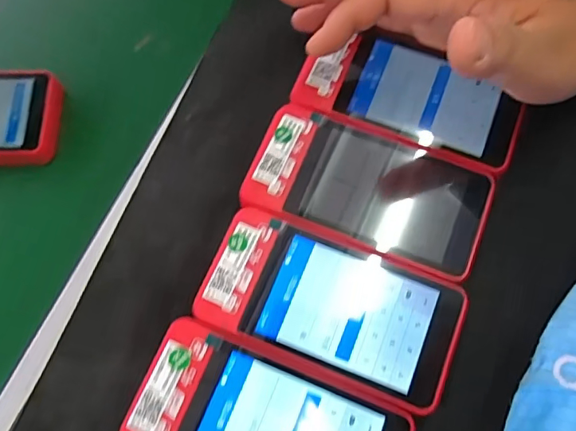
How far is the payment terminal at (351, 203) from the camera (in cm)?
25.8
